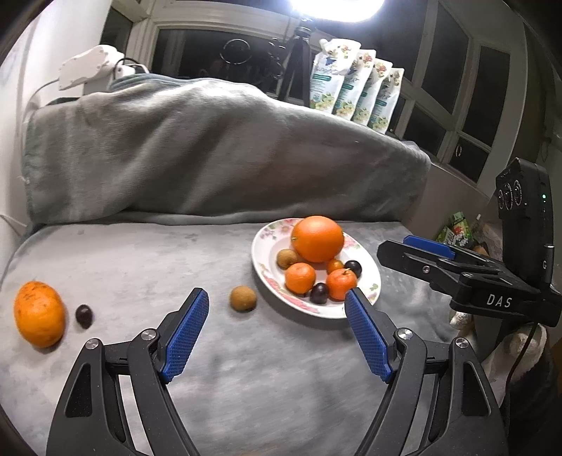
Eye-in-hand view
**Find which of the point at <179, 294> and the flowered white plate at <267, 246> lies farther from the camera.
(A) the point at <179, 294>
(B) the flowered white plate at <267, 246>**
(B) the flowered white plate at <267, 246>

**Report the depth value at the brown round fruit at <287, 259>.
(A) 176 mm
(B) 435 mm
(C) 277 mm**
(C) 277 mm

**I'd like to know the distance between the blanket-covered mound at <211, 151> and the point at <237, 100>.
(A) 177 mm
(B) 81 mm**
(B) 81 mm

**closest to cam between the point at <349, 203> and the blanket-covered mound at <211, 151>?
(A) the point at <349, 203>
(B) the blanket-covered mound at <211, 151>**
(B) the blanket-covered mound at <211, 151>

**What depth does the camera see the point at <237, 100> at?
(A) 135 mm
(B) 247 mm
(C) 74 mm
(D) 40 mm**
(B) 247 mm

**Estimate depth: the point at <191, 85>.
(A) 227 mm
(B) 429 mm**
(A) 227 mm

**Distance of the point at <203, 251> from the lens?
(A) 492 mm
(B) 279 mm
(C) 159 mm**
(B) 279 mm

